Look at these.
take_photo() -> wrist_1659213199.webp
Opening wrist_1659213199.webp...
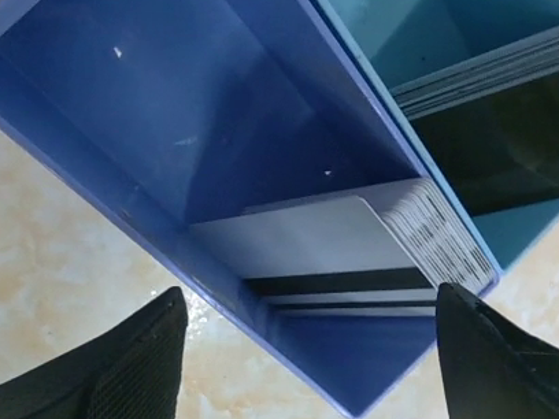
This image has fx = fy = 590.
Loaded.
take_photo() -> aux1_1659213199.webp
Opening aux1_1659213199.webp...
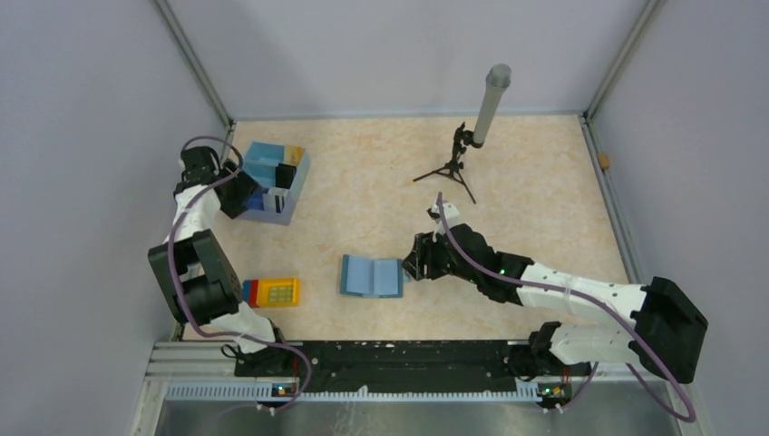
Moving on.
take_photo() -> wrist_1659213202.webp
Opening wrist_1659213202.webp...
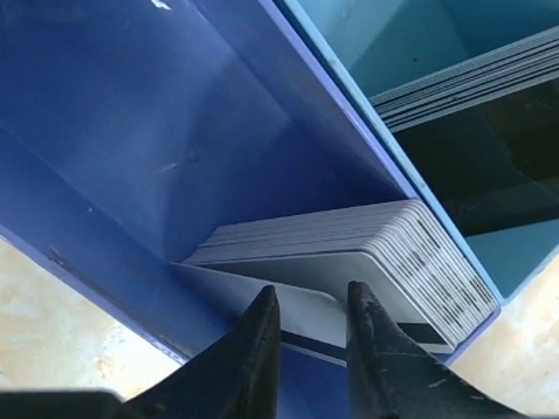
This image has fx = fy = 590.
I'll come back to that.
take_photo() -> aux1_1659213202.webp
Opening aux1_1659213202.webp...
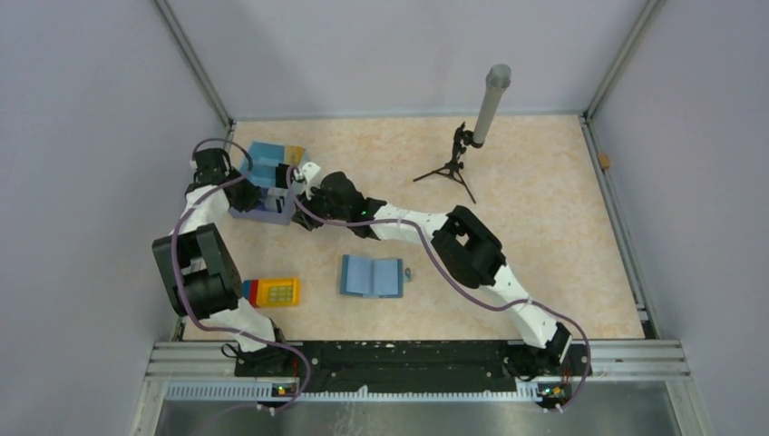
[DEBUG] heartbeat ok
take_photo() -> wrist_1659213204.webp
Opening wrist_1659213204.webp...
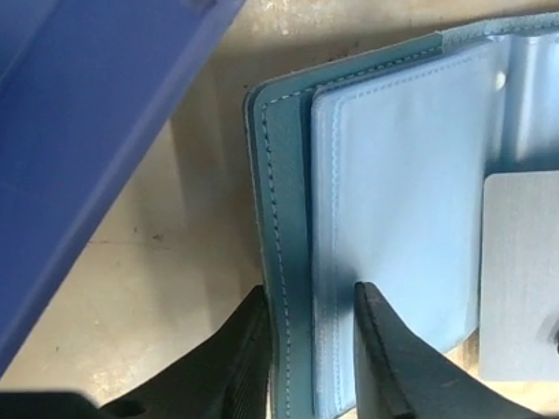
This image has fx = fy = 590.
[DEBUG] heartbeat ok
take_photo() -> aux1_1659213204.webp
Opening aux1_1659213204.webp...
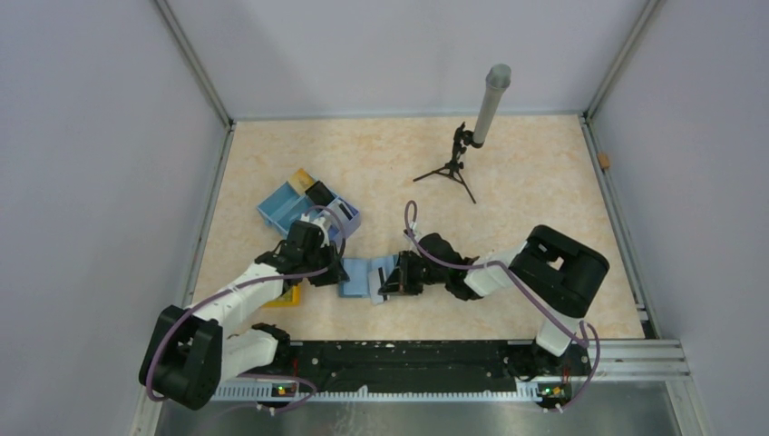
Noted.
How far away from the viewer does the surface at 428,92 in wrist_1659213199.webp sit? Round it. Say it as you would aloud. Twenty-one centimetres
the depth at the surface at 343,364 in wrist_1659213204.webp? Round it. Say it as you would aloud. Sixteen centimetres
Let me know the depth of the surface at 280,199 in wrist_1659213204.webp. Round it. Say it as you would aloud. Thirteen centimetres
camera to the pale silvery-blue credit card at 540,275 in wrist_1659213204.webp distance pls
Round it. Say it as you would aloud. Eighteen centimetres
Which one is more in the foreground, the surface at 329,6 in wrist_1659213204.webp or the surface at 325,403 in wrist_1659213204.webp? The surface at 329,6 in wrist_1659213204.webp
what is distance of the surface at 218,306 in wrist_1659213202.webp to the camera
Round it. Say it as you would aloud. Twenty-two centimetres
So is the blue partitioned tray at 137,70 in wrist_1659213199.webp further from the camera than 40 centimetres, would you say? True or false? False
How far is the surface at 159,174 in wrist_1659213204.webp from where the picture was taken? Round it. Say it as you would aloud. Fourteen centimetres
